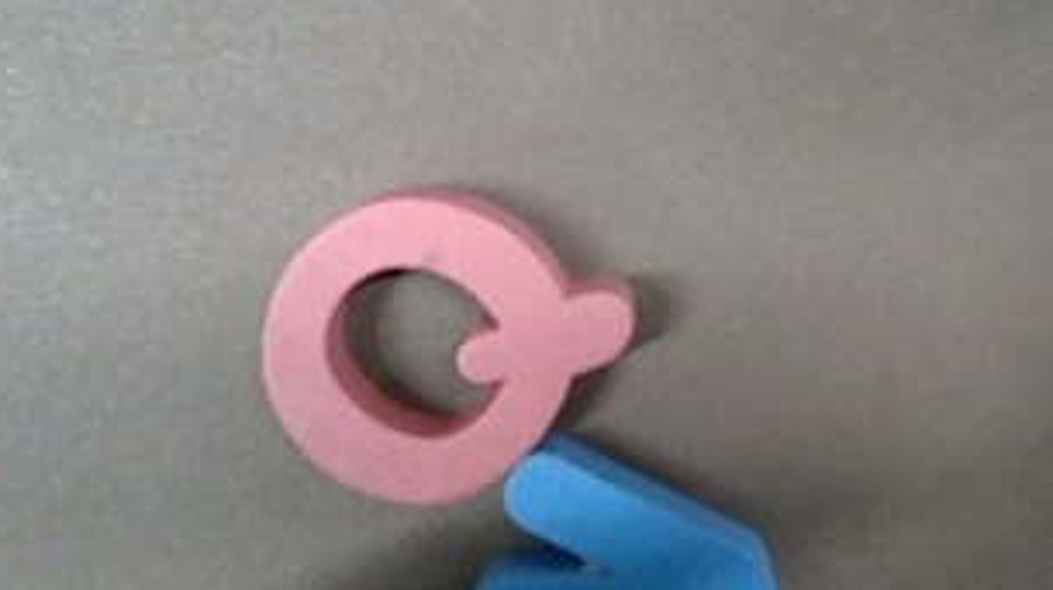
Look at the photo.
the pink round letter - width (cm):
3
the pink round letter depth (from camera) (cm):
14
